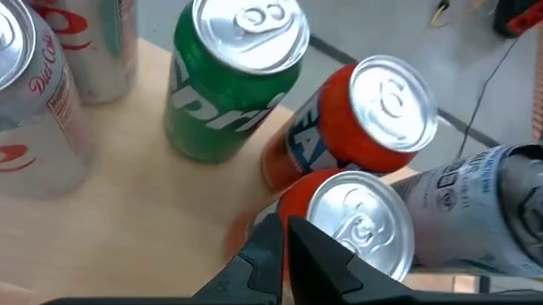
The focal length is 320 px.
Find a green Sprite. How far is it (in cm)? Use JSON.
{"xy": [233, 84], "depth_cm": 14.6}
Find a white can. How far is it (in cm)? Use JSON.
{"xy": [501, 208], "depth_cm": 12.3}
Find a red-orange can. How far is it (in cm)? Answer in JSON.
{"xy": [291, 199], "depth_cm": 14.7}
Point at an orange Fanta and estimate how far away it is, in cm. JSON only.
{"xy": [367, 113], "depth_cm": 15.8}
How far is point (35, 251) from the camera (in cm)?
19.8
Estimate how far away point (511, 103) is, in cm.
203.9
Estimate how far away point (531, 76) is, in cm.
218.5
